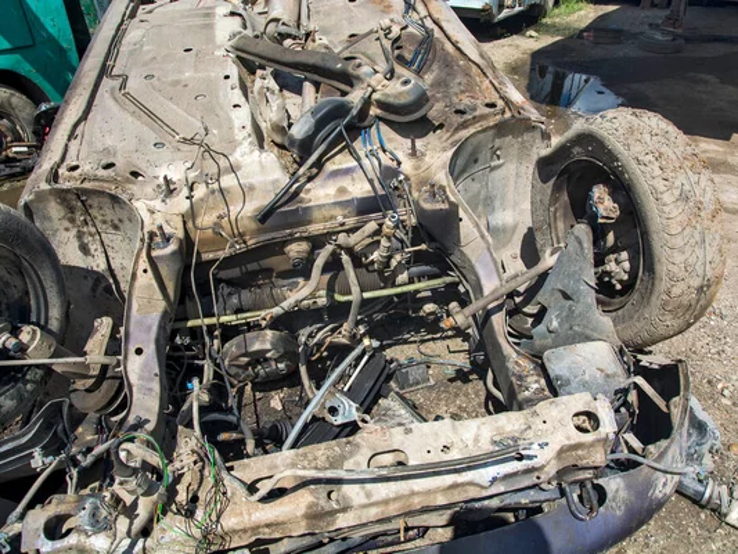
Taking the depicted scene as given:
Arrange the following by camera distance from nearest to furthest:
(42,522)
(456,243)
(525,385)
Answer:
(42,522)
(525,385)
(456,243)

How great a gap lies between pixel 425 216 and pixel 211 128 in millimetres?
1392

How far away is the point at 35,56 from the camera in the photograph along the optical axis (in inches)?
227

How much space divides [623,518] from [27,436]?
7.04 feet

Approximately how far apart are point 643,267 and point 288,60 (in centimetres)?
220

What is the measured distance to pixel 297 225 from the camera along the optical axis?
2.76m

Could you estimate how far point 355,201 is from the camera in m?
2.79

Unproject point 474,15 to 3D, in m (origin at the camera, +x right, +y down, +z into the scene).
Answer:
(1.48, -3.67, 7.90)

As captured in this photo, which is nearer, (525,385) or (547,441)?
(547,441)

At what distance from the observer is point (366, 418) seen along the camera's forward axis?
2.19 m

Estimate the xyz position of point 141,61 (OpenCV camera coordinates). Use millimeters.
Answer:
(-1539, -1460, 3861)

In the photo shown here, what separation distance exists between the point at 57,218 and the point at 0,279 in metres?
0.46

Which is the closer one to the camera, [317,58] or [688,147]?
[688,147]

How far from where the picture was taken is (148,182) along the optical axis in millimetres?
2860

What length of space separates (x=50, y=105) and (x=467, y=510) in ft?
12.9

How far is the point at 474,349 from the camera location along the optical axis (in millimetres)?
3016

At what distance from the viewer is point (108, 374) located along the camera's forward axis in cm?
257

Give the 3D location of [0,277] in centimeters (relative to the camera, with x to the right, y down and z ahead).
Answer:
(-158, 0, 246)

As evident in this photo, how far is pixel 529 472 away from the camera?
6.05 feet

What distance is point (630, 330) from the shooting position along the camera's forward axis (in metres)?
2.47

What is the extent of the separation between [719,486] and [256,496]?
2.09 metres

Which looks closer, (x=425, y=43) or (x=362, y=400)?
(x=362, y=400)

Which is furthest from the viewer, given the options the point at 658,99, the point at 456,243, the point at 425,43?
the point at 658,99
